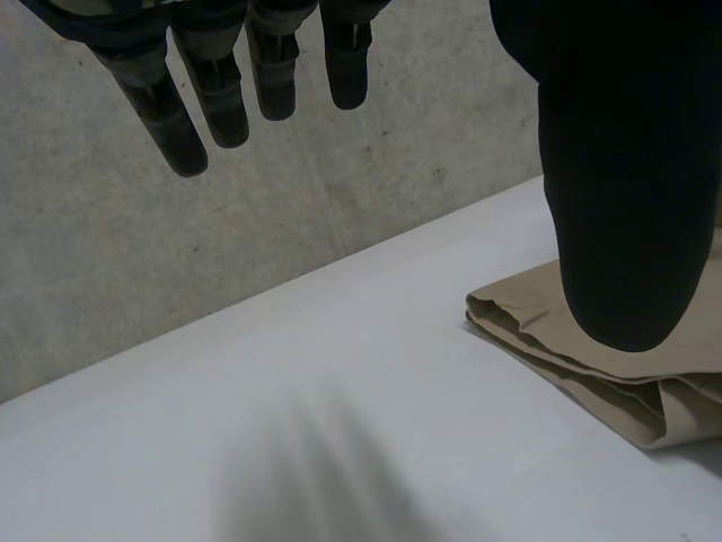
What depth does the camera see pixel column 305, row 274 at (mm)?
716 millimetres.
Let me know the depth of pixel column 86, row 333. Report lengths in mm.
623 millimetres.
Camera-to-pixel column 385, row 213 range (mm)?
755 millimetres.
